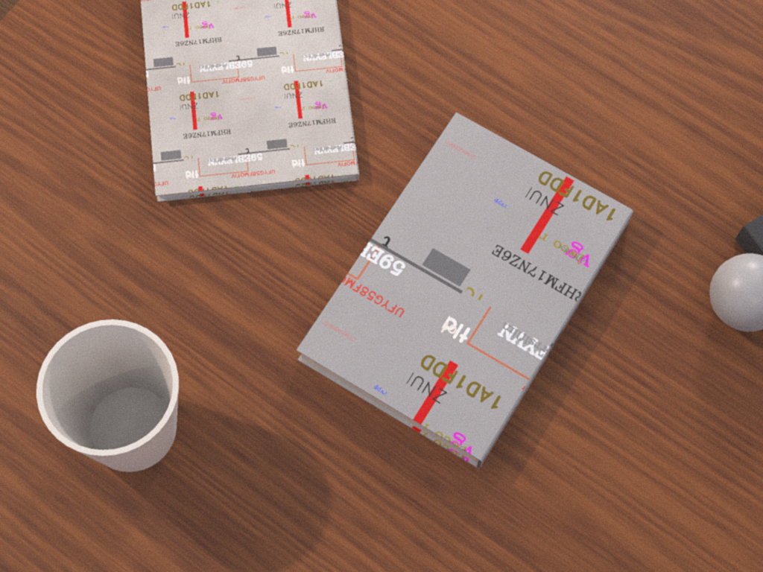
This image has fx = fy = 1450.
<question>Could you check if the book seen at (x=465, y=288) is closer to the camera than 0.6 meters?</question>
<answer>no</answer>
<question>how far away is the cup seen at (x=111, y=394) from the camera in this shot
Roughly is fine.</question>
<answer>~0.86 meters</answer>
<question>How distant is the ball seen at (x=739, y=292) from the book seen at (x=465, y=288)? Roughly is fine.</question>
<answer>~0.16 meters</answer>
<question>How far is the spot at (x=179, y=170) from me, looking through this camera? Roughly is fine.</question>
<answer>~0.90 meters</answer>
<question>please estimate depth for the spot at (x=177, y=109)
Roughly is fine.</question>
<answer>~0.92 meters</answer>
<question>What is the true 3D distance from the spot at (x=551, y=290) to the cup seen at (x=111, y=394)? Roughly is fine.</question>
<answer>~0.27 meters</answer>
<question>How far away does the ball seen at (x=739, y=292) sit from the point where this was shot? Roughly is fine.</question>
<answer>~0.84 meters</answer>
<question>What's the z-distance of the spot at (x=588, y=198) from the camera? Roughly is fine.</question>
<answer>~0.89 meters</answer>
